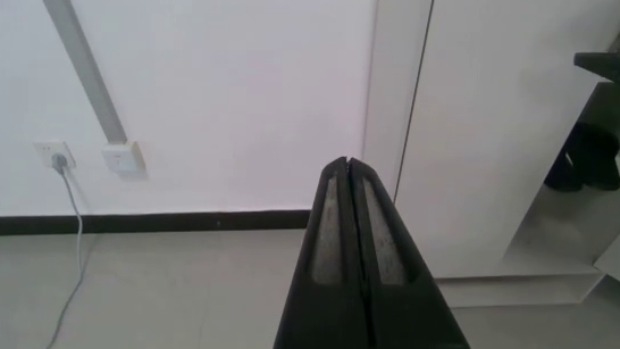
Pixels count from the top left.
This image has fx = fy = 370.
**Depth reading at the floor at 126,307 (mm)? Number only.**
677

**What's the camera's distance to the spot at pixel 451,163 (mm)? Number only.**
448

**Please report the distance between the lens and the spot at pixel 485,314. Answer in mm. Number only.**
683

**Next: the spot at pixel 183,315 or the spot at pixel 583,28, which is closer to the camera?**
spot at pixel 583,28

